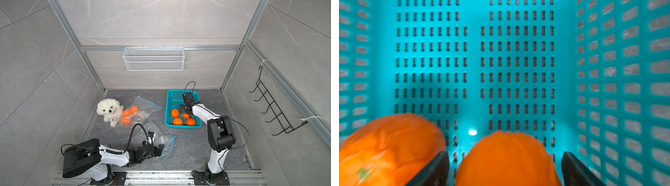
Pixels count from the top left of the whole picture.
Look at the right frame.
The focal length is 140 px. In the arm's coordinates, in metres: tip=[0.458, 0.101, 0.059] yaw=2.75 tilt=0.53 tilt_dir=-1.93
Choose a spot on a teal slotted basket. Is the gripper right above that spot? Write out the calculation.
Teal slotted basket: at (615, 62)
Going straight down, the gripper lands at: (509, 135)
Error right in the image ≈ 0.080 m
Error up in the image ≈ 0.063 m
Image right, in the arm's axes = (cos(yaw), sin(yaw)) = (cos(2.75), sin(2.75)) = (-0.924, 0.382)
Image up, in the arm's axes = (-sin(yaw), cos(yaw)) = (-0.382, -0.924)
Move = error right × image right + error up × image up = 0.080 × (-0.924, 0.382) + 0.063 × (-0.382, -0.924) = (-0.098, -0.028) m
New position = tip + move = (0.458, 0.101) + (-0.098, -0.028) = (0.360, 0.073) m
Distance to move = √((-0.098)² + (-0.028)²) = 0.102 m
Lined up (within 0.02 m)? 0.102 ≥ 0.02, so no
